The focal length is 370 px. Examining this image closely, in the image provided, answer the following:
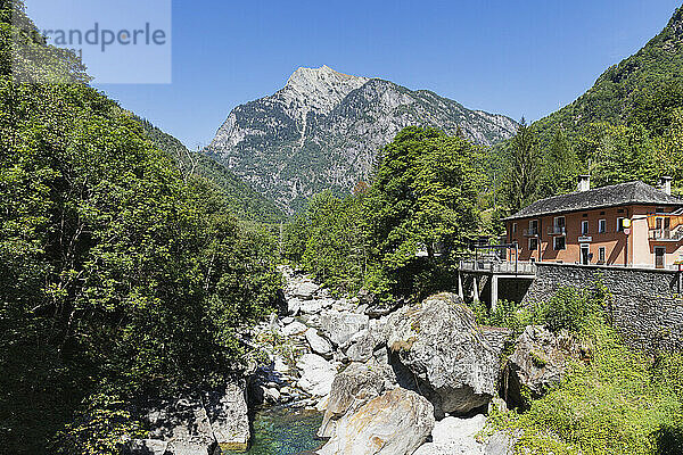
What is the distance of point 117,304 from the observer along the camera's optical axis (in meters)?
13.2

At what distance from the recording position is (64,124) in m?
12.4

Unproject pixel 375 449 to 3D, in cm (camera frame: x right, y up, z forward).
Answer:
(131, -865, 1423)

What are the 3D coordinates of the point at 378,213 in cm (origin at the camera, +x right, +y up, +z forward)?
(310, 119, 3067)

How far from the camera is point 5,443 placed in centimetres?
899

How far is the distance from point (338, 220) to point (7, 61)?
1864 inches

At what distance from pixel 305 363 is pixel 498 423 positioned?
1332 cm

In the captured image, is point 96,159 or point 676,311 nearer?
point 96,159

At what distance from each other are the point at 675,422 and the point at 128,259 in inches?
739

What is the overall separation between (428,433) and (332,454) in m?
4.15

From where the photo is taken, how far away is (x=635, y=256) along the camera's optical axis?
2106 cm

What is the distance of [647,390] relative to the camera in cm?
1412

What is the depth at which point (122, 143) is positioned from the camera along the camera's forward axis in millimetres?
13453

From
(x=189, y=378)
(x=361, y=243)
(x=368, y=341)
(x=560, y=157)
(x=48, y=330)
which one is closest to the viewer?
(x=48, y=330)

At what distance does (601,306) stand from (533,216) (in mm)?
11286

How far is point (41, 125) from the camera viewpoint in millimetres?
10773

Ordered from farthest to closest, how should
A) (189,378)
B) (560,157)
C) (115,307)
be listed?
(560,157) > (189,378) > (115,307)

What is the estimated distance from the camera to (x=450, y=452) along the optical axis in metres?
14.8

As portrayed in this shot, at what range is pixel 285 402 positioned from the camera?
20844 mm

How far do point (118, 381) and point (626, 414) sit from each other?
59.9 feet

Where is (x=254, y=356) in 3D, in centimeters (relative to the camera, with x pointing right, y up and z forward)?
(-480, -712, 2016)

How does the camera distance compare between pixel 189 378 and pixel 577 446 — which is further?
pixel 189 378
